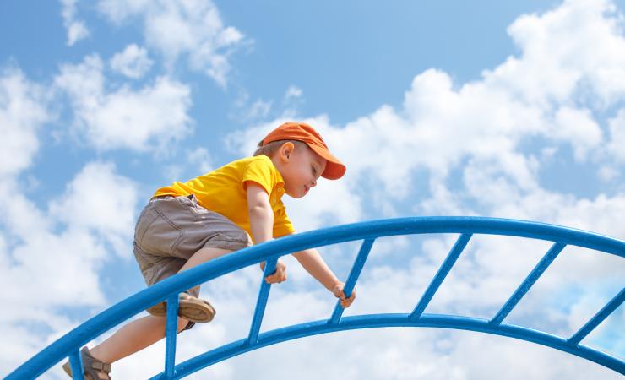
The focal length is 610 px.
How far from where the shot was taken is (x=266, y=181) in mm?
2293

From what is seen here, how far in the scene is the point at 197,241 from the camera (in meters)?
2.21

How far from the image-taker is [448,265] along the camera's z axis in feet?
6.98

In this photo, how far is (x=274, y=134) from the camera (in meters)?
2.75

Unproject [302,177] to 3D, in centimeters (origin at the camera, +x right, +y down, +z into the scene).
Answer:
(-4, -5, 262)

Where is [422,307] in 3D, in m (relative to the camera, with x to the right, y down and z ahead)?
(0.43, 0.46, 2.36)

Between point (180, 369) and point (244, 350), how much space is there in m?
0.24

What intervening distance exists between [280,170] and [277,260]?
2.42ft

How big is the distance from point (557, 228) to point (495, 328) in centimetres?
55

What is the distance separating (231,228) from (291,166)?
1.60ft

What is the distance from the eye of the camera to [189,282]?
1834mm

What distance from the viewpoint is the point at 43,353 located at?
179 centimetres

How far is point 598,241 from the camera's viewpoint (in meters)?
2.20

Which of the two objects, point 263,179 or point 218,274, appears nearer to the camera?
point 218,274

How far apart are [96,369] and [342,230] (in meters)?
0.95

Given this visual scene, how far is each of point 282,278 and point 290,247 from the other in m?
0.13

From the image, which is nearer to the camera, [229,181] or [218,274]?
[218,274]

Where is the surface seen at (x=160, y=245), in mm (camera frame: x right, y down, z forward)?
(-563, 204, 2246)

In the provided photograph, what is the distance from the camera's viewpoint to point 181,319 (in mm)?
2150

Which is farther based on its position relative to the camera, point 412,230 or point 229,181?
point 229,181

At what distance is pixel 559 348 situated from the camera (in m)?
2.51
